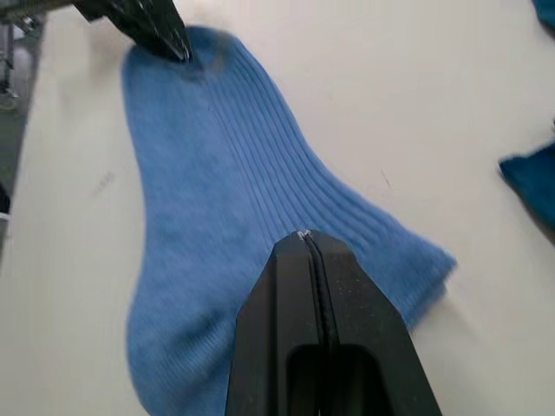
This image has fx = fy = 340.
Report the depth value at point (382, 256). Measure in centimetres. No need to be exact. 11 cm
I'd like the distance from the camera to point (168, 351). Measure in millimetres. 100 mm
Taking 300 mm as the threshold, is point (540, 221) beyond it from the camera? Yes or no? No
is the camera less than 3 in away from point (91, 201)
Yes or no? No
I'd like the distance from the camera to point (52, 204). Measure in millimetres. 157 mm
